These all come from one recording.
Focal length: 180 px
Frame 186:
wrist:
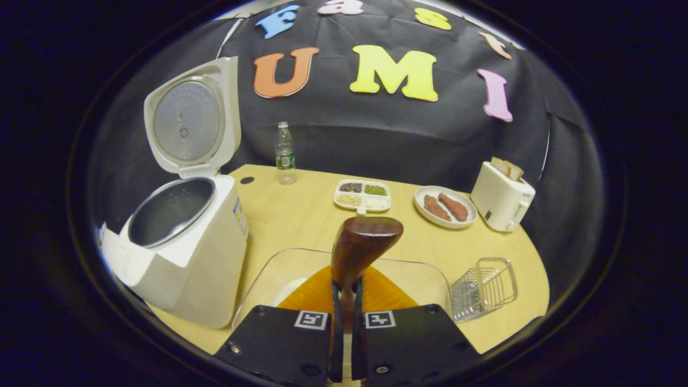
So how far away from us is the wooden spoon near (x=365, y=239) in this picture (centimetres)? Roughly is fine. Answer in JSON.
{"value_cm": 7}

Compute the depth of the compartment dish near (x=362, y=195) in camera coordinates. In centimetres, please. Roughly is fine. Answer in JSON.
{"value_cm": 48}

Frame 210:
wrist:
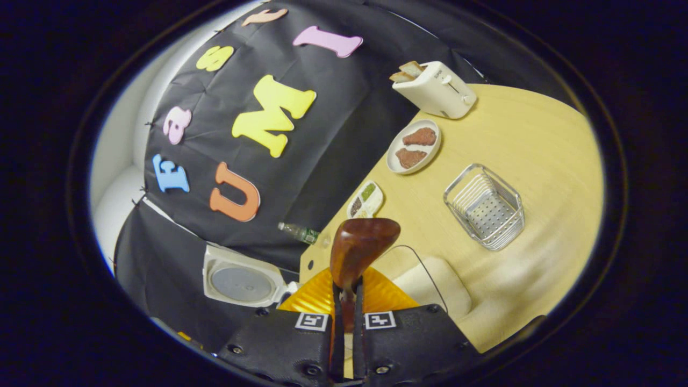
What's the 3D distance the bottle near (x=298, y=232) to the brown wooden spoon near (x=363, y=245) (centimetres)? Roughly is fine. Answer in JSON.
{"value_cm": 58}

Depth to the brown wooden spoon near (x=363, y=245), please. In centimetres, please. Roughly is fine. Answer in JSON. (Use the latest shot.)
{"value_cm": 8}

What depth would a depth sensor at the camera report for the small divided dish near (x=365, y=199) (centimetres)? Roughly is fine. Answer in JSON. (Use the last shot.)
{"value_cm": 56}

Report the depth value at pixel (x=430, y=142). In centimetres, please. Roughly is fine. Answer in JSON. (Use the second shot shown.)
{"value_cm": 39}

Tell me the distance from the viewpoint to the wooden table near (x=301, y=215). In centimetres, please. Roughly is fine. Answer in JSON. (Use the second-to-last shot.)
{"value_cm": 39}

